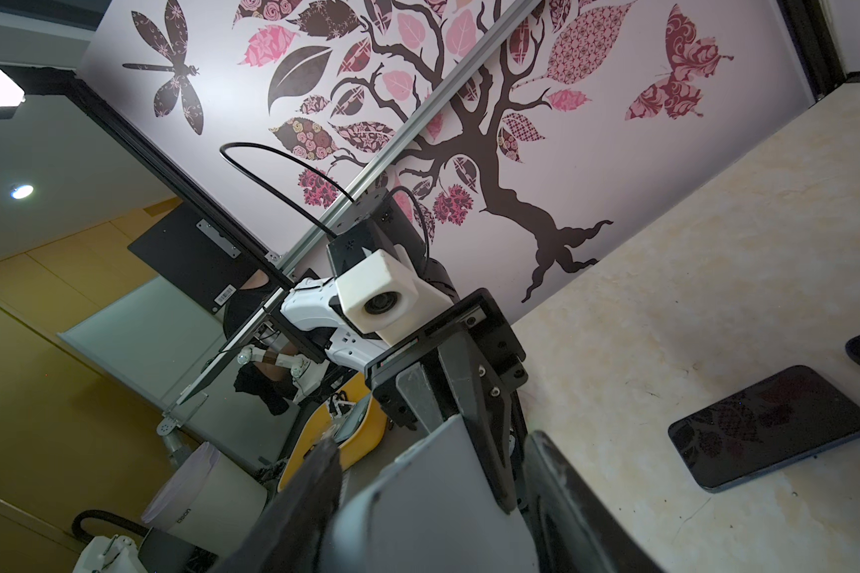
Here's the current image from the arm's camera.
### To point the jaws dead-on at the phone at x=433, y=492, how much should they move horizontally and vertically in the gripper's frame? Measure in cm.
right: 0 centimetres, down: 1 centimetre

### Guess how far the phone at x=433, y=492 is from the lens.
(A) 5 centimetres (B) 3 centimetres (C) 2 centimetres (D) 10 centimetres
(D) 10 centimetres

